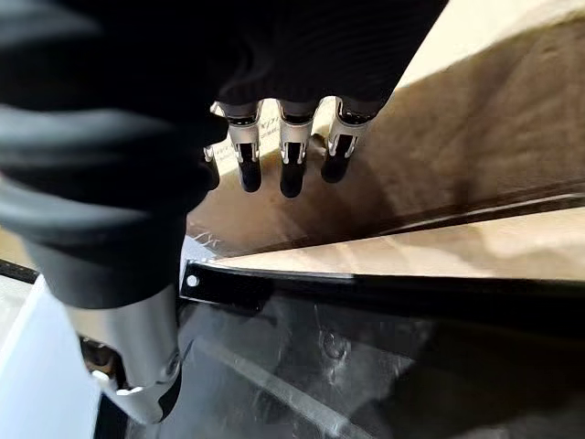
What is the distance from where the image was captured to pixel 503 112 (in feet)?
0.411

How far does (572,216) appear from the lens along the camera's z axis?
129 mm

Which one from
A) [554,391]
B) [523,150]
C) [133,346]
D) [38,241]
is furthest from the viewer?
[523,150]

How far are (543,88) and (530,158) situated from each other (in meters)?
0.042

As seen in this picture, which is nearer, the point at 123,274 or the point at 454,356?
the point at 123,274

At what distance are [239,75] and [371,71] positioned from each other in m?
0.035

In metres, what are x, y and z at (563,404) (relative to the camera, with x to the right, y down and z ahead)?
(0.101, 0.061, 0.100)

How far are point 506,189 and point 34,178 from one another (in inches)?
8.19

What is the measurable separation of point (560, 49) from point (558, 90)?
1.8 centimetres

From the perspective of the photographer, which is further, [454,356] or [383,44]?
[454,356]

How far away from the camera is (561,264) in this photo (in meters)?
0.114

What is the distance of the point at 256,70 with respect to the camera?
6.5 cm

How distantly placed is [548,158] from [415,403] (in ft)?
0.437

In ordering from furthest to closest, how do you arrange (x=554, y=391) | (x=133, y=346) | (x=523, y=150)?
1. (x=523, y=150)
2. (x=554, y=391)
3. (x=133, y=346)

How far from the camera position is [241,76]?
63 millimetres

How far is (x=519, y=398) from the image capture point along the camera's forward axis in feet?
0.356

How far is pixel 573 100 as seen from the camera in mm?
112

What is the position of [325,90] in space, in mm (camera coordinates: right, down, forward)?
(13, -40, 80)

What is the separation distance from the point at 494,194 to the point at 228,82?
0.177 meters

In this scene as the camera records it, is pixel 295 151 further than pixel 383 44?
Yes

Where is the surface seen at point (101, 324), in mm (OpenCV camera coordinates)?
(-42, 22, 69)

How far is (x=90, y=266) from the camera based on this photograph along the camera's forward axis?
5.8cm

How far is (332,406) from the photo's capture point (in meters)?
0.153
